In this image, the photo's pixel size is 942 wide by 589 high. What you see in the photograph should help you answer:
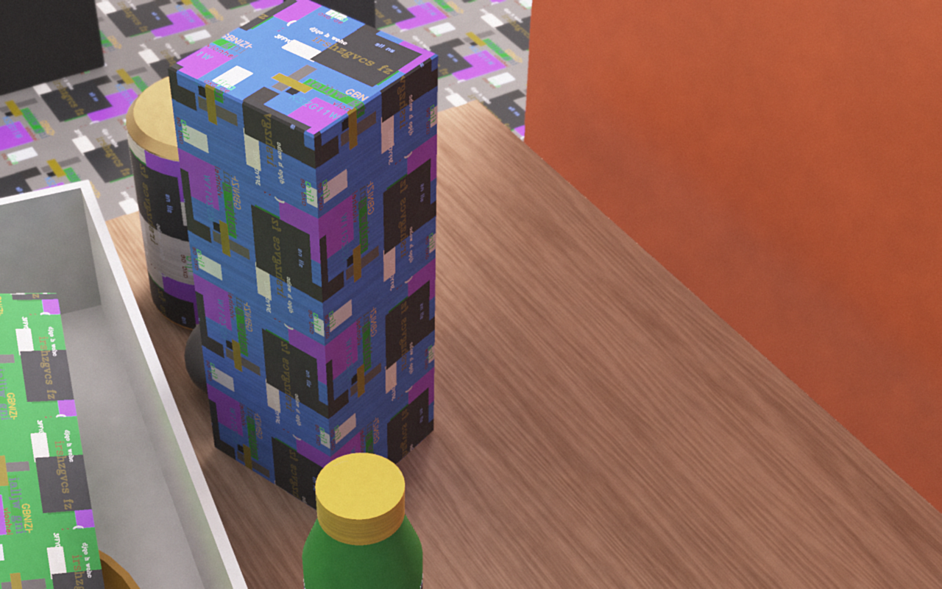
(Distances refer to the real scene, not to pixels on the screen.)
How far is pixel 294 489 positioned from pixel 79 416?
0.365ft

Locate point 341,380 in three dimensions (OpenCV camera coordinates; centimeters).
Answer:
(-5.2, 3.4, 60.1)

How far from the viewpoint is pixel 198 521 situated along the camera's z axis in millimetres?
576

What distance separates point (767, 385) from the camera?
0.718 m

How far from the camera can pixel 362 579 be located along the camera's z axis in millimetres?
511

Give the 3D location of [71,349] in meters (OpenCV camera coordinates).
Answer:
(-0.191, 0.026, 0.721)

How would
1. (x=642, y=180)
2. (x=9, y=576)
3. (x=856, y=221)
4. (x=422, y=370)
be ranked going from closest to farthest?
(x=9, y=576) < (x=422, y=370) < (x=856, y=221) < (x=642, y=180)

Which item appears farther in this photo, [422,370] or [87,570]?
[422,370]

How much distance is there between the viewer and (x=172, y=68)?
54.8cm

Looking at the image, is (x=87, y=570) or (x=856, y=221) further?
(x=856, y=221)

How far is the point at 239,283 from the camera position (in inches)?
23.38

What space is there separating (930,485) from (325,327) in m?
0.328

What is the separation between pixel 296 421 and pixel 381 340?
0.163 feet

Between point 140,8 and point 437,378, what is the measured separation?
2.186 m

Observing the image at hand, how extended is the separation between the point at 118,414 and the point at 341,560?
217 mm

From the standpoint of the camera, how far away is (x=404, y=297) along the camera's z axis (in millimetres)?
615

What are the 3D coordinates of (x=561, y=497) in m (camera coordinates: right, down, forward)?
(0.040, 0.089, 0.660)

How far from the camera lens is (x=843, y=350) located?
2.469ft

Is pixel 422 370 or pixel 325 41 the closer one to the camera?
pixel 325 41

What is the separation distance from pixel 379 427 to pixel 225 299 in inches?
3.52

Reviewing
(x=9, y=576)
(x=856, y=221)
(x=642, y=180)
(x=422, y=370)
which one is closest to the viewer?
(x=9, y=576)

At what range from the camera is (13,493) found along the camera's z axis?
0.573m

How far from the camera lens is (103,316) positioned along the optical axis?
2.426 feet
